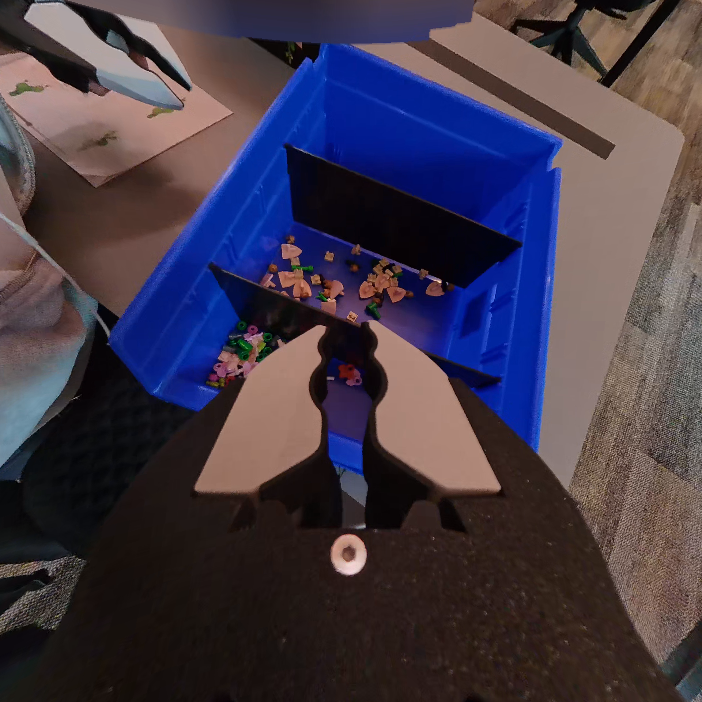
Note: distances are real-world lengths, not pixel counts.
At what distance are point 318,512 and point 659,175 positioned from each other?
2.116 ft

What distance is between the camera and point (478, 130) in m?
0.25

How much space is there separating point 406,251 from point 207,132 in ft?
0.88

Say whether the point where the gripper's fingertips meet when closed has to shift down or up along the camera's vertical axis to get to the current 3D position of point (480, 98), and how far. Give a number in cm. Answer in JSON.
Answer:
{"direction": "up", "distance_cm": 36.1}

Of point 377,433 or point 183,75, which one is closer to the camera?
point 377,433

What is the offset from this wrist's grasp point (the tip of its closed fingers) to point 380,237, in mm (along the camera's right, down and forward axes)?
(29, -95, 129)

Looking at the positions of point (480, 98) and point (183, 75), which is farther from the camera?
point (480, 98)

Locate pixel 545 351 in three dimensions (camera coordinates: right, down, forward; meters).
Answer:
(0.113, 0.000, 0.171)

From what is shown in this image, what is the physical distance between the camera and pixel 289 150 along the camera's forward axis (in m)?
0.22

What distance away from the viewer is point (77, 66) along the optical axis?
0.701ft

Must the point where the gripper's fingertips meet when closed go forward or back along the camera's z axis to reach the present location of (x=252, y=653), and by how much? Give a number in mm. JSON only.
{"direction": "back", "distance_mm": 104}

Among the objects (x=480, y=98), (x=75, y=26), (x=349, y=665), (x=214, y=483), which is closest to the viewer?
(x=349, y=665)

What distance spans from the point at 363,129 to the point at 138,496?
0.33m

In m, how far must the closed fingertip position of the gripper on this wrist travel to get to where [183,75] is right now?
0.28

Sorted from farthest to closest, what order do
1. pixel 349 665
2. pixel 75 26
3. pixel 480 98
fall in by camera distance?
pixel 480 98 > pixel 75 26 > pixel 349 665

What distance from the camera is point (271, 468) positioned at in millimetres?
67

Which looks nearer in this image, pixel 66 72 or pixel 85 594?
pixel 85 594

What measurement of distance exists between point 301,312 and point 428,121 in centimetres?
21.1

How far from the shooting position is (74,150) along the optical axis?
29.6 cm

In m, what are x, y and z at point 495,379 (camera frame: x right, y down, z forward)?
(0.093, 0.019, 0.191)

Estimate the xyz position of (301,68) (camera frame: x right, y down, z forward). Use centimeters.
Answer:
(-3.6, -20.6, 21.5)

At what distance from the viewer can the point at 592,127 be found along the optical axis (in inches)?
17.72

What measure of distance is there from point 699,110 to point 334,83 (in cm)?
312.6

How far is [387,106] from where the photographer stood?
25.7 cm

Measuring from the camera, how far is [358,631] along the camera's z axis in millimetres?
41

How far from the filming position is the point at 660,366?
3.815 feet

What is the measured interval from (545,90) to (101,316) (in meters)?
0.68
